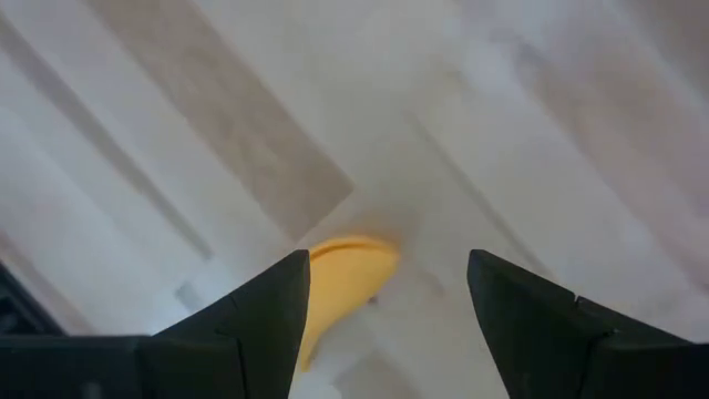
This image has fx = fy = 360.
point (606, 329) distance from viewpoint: 0.060 metres
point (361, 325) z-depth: 0.196 metres
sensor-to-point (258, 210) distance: 0.195 metres
